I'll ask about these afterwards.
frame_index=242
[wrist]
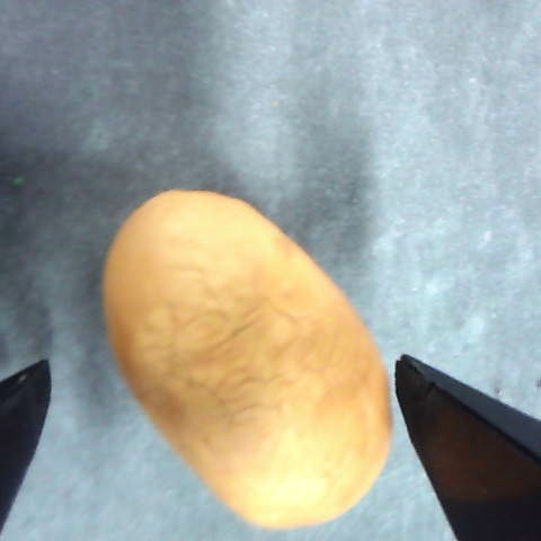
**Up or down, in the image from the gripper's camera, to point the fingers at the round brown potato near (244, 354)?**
up

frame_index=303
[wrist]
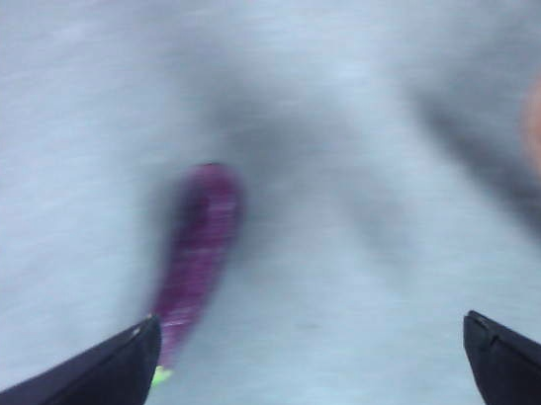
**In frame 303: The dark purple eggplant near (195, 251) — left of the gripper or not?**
yes

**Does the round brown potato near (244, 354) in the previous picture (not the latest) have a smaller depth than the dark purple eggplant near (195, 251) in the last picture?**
yes

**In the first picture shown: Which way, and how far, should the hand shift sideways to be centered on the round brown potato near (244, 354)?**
0.4 centimeters right

